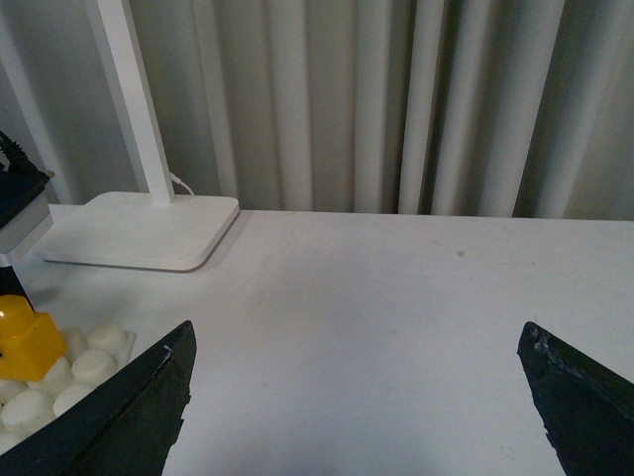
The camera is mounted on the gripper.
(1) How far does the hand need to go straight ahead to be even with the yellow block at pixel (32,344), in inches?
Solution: 4.3
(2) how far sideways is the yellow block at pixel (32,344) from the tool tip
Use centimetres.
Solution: left 19.4
